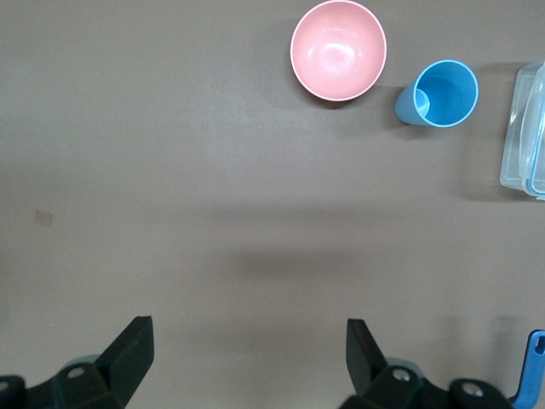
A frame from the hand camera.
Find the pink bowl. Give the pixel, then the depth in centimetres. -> (338, 49), 49.8 cm
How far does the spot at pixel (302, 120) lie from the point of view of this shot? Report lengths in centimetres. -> Approximately 52.7 cm.
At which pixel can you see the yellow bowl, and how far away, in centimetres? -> This image doesn't seem to have a yellow bowl in it.
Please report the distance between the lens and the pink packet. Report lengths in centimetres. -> I don't see any pink packet in this image.
